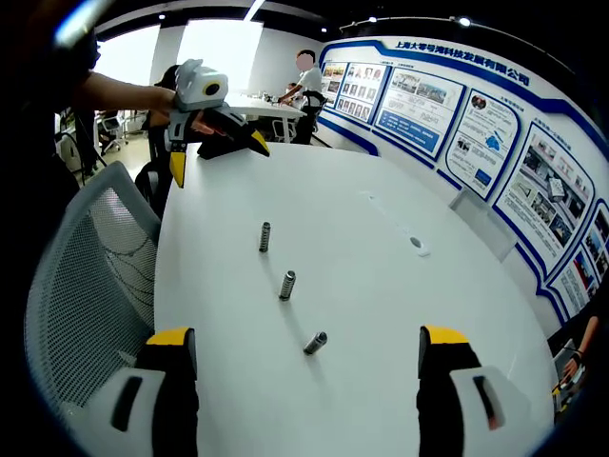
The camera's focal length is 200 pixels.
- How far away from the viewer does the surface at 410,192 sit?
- 0.804 metres
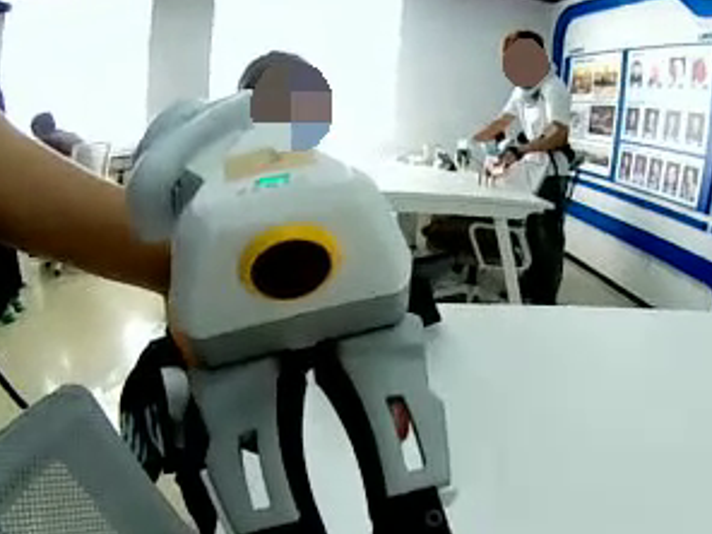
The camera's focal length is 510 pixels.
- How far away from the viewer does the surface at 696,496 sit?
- 0.372 metres
